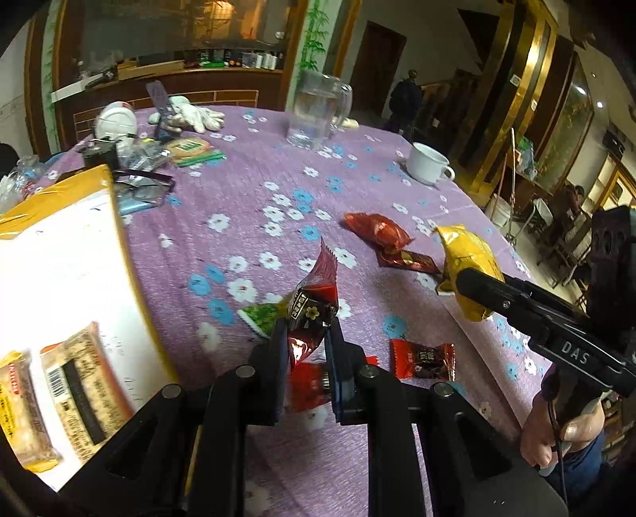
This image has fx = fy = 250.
Input: Tell me the distance from the camera to the surface at x=432, y=189. Use m.
Output: 0.443 meters
Input: Could you check which is nearer to the camera, the purple flowered tablecloth at x=247, y=207 or the surface at x=192, y=98?
Output: The purple flowered tablecloth at x=247, y=207
Input: Depth check: which is nearer the camera, the surface at x=400, y=442 or the surface at x=154, y=371?
Output: The surface at x=400, y=442
Input: the depth at the surface at x=175, y=308 in m?
Output: 0.168 meters
Input: Distance from camera to the surface at x=175, y=137: does it exceed 0.2 meters?
Output: Yes
Input: Report the depth value at the surface at x=123, y=234. Use m.
Output: 0.173 meters
Input: From the purple flowered tablecloth at x=247, y=207, how far is the surface at x=400, y=442 in m?
Output: 0.263 meters
